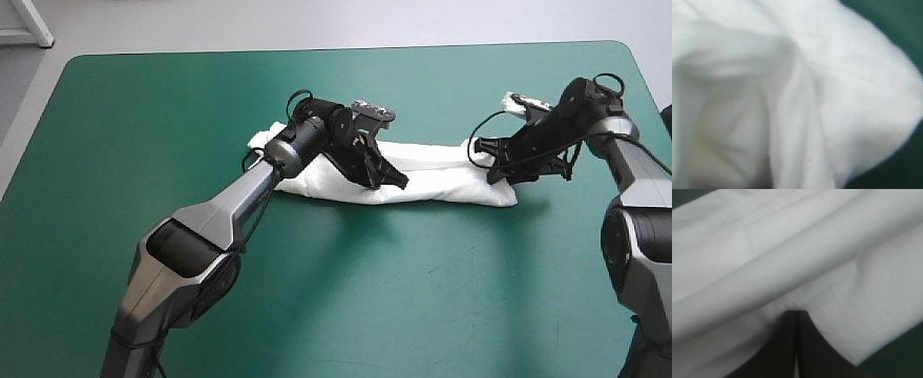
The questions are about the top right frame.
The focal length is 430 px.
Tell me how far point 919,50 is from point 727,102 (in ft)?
0.153

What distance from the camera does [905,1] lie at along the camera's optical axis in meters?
0.098

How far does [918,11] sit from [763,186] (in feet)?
0.187

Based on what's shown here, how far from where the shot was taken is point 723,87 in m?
0.104

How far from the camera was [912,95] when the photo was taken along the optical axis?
100 millimetres

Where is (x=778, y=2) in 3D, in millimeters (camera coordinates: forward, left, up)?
(107, 5, 22)

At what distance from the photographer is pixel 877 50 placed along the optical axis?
101mm

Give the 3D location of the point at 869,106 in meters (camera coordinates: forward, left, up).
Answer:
(0.101, -0.017, -0.003)

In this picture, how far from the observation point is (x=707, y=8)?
0.342 feet

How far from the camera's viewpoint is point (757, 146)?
0.353 feet

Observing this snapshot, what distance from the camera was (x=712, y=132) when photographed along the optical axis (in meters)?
0.108

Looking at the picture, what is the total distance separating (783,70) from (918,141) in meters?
0.037

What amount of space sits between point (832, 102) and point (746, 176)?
30mm

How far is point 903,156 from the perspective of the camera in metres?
0.108

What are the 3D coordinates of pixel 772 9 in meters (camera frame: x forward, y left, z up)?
(0.107, 0.006, 0.021)

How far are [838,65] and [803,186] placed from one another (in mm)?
29

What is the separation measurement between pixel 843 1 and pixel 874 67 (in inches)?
0.68

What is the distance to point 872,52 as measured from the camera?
10.1 cm
